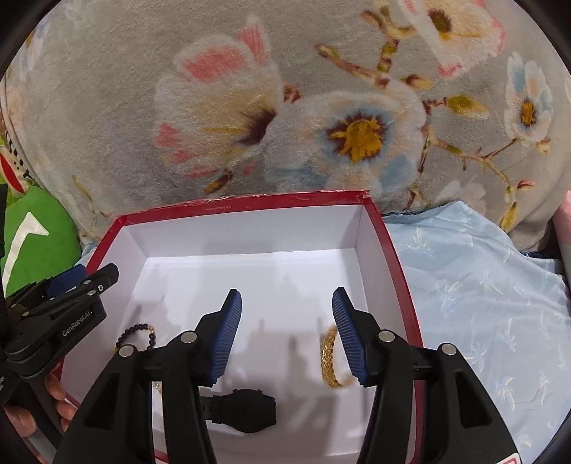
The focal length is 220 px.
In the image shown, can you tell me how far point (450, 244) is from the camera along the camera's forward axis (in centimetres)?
25.8

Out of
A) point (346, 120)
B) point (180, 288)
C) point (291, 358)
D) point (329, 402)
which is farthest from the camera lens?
point (180, 288)

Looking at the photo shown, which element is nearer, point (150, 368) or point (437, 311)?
point (150, 368)

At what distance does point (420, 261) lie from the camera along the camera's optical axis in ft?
0.827

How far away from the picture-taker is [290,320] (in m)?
0.222

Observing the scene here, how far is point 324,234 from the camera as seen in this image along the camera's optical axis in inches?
10.24

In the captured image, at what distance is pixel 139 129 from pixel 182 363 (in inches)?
11.40

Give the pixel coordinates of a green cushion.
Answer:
(32, 243)

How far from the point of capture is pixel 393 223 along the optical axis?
296 millimetres

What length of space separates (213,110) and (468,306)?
38.9 cm

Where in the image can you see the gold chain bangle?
(330, 357)

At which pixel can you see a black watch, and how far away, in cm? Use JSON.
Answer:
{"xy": [243, 410], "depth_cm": 14.8}

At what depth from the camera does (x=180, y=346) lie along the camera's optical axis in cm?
6.8

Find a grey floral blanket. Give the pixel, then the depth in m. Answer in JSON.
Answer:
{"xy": [286, 107], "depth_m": 0.215}

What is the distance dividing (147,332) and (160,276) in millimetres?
89

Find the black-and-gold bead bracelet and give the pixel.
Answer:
(137, 336)

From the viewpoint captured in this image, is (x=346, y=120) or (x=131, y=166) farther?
(x=131, y=166)

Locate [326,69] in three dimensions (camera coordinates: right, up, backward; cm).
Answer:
(4.1, 17.6, -17.7)

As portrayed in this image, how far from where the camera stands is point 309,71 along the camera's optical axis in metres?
0.181

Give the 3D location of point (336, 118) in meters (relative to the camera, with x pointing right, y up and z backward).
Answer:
(0.056, 0.136, -0.219)

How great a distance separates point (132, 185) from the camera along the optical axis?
290 mm

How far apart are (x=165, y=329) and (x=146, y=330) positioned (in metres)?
0.030
